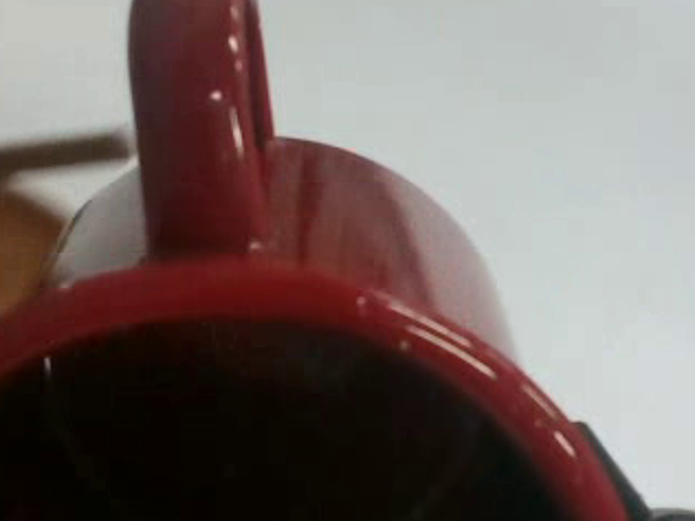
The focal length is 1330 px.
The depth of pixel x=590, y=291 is 21.7 inches.
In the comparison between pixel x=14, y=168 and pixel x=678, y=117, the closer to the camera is pixel x=14, y=168.
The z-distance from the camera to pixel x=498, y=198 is 22.3 inches.
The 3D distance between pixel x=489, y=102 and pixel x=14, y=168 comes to 11.9 inches.
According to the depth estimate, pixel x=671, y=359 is 21.4 inches from the camera.
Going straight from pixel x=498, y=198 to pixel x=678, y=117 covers 4.1 inches.
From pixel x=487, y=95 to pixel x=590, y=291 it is 4.1 inches.
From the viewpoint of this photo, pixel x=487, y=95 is 23.4 inches away.
